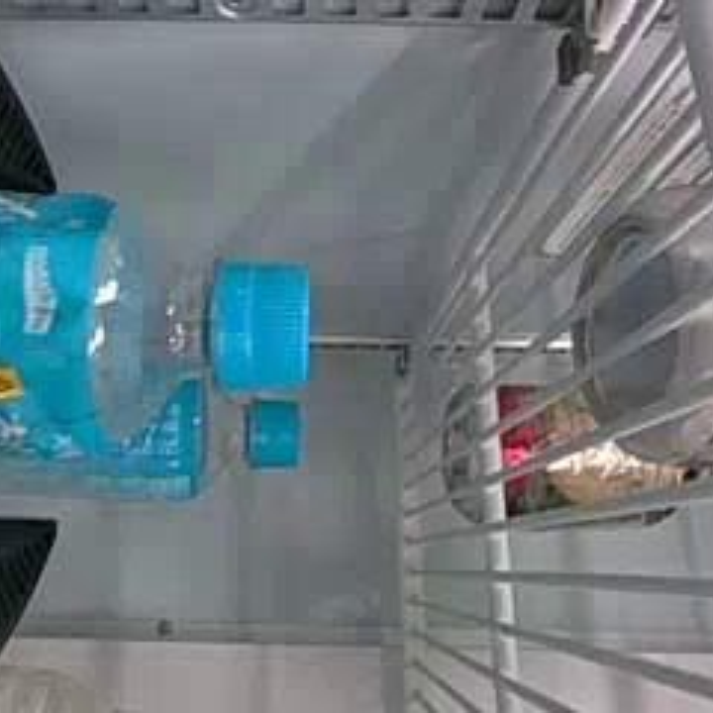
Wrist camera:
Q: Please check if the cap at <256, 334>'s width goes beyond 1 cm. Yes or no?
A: yes
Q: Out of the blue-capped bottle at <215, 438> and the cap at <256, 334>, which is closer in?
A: cap
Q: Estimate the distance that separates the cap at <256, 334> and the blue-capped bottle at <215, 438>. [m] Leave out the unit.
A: 0.14
